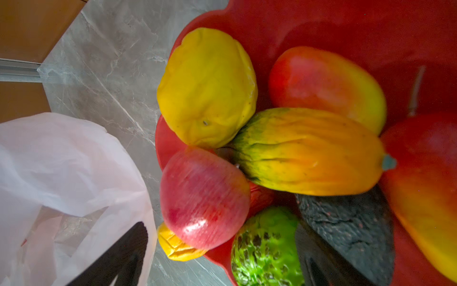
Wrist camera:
If we keep only the pixel columns to the right of the lemon @ 207,86's center, is the avocado @ 346,223's center kept?

Yes

Sweeping your gaze down the frame from its upper edge, which would you notice first, the lemon @ 207,86 or the avocado @ 346,223?

The lemon

Scanning this photo from top to bottom, which do you reach first, the avocado @ 346,223 or the lemon @ 207,86?

The lemon

Does moving the lemon @ 207,86 rightward, as the camera sees it, eat into the gap between it and the avocado @ 346,223?

Yes

